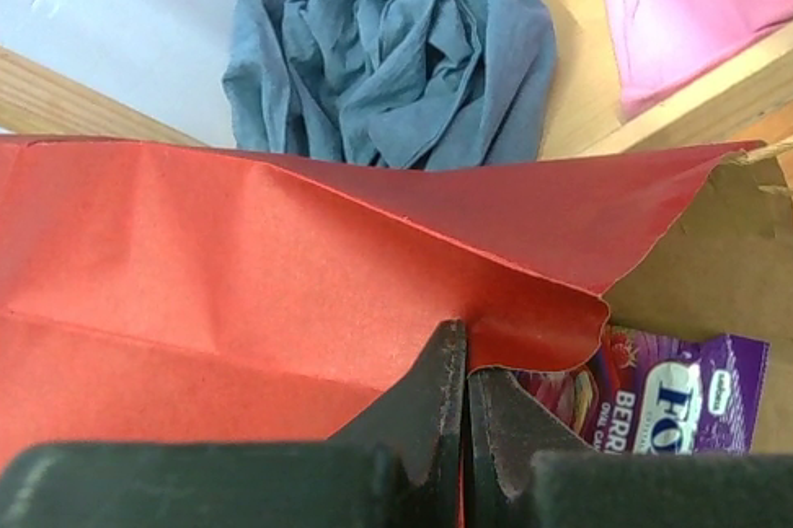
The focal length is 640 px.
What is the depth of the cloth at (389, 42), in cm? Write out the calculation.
Physical size ≈ 23.7 cm
Edges: (235, 21), (553, 65)
Size in pixels = √((553 − 235)² + (65 − 21)²) = 321 px
Distance = focal length × physical size / size in pixels = 640 × 23.7 / 321 = 47.3 cm
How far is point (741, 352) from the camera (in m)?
0.335
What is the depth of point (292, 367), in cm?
15.3
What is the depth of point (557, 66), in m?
0.487
